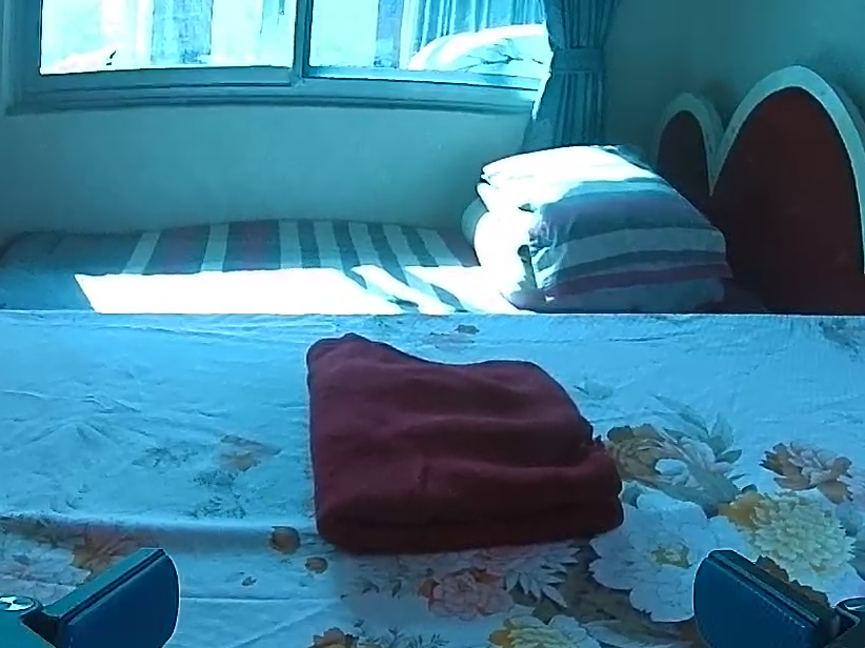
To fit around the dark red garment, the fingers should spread 22.0 cm.
